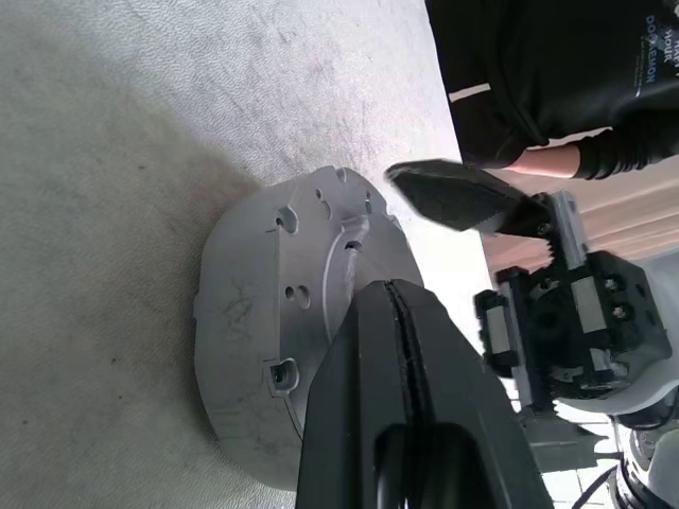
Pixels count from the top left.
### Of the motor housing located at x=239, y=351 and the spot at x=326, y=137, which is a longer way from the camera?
I'd go with the spot at x=326, y=137.

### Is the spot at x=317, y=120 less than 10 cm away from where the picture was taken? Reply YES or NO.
NO.

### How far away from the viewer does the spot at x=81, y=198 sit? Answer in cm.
It's 8.8 cm away.

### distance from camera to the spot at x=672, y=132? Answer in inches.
29.4 in from the camera.

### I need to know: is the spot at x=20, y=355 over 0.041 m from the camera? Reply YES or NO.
YES.

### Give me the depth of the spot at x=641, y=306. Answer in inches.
It's 5.4 in away.

